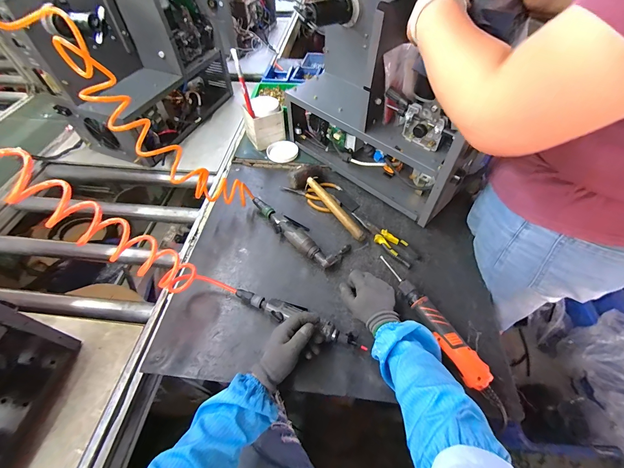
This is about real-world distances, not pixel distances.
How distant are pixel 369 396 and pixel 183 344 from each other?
38.4 cm

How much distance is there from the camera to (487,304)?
24.09 inches

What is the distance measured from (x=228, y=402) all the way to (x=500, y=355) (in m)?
0.504

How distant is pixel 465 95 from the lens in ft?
1.090

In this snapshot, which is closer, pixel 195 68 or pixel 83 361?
pixel 83 361

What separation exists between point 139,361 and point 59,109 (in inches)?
31.83

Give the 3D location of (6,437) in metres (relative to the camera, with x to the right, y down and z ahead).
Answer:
(-0.532, 0.354, 0.492)

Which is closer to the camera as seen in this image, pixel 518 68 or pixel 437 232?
pixel 518 68

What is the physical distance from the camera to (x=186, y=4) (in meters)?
0.929

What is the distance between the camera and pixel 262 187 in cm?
86.4

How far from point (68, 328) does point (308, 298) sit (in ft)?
1.756

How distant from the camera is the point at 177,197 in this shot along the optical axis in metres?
1.210

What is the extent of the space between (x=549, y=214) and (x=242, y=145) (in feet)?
2.751

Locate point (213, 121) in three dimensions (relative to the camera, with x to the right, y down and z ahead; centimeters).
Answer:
(-37.8, -43.1, 108.9)

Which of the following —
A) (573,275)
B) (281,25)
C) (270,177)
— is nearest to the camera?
(573,275)

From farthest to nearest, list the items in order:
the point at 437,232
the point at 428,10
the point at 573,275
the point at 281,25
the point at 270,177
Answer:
the point at 281,25 → the point at 270,177 → the point at 437,232 → the point at 573,275 → the point at 428,10

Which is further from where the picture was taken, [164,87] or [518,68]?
[164,87]

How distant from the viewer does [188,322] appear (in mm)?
612

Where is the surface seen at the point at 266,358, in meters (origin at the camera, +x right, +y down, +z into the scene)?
(-0.081, 0.222, 0.503)

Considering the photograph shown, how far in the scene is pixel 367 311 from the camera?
0.569 metres

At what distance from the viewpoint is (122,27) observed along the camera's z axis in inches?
33.65

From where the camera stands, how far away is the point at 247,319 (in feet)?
1.998

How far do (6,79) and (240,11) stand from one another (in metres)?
1.465
